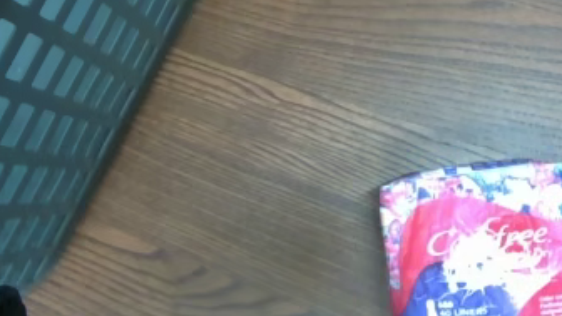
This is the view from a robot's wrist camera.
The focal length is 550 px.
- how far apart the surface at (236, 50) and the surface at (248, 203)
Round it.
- around 13 centimeters
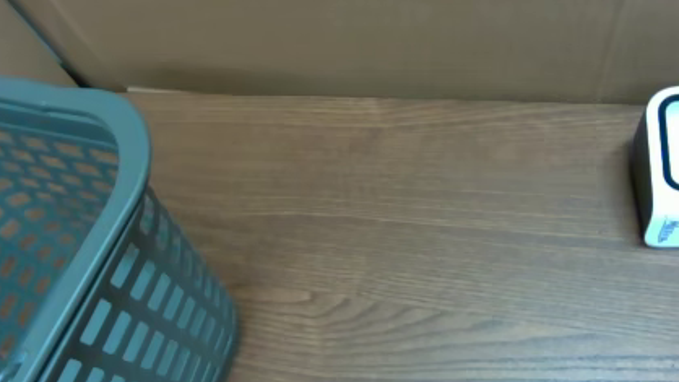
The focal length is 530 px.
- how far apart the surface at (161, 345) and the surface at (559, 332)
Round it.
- around 34 centimeters
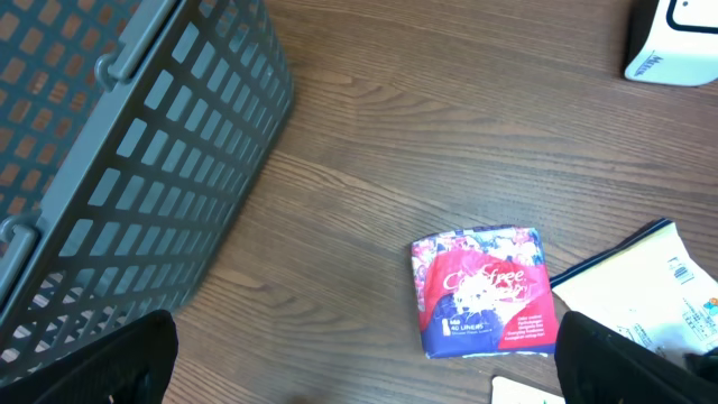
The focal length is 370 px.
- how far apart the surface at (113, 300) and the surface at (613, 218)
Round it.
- around 50 centimeters
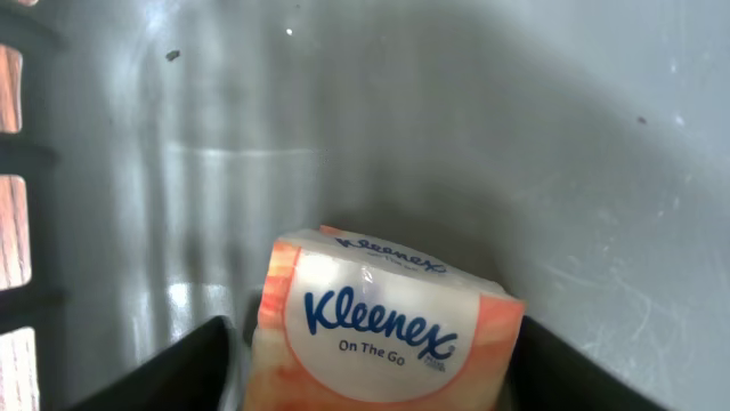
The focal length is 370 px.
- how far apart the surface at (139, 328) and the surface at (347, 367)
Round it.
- around 7 centimeters
